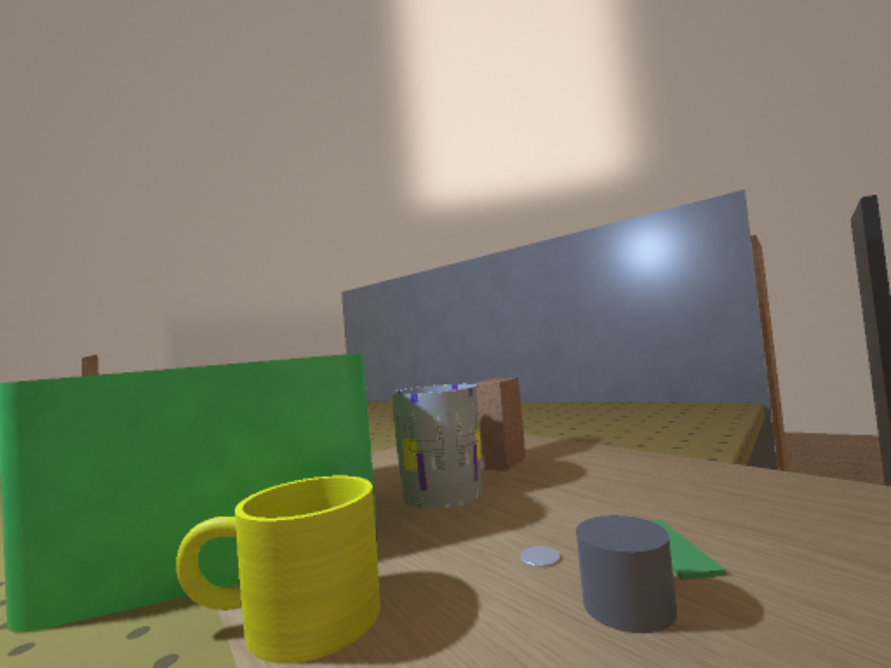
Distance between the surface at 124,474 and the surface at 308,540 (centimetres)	14.4
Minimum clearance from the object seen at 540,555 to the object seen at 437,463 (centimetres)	10.5
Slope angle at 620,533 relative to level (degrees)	0
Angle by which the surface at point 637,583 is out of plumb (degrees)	0
